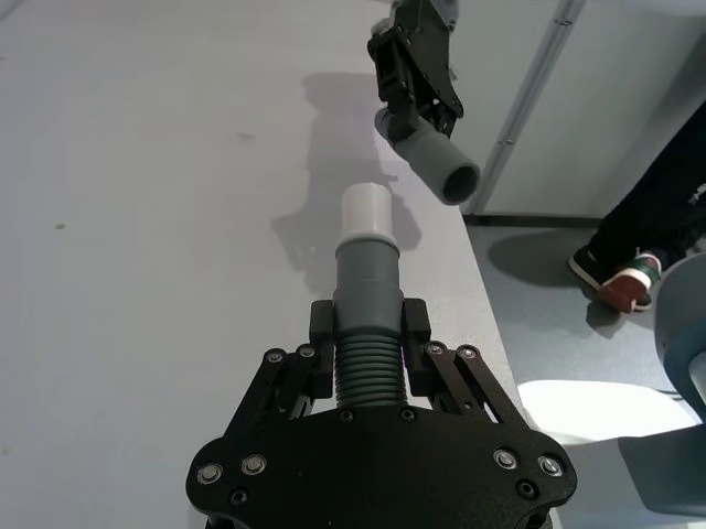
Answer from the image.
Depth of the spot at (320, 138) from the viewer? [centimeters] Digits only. 45.3
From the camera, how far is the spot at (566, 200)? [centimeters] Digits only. 154.6
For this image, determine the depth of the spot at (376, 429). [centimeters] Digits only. 11.3
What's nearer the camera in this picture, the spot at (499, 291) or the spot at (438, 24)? spot at (438, 24)
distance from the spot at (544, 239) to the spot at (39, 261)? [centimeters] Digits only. 163.5
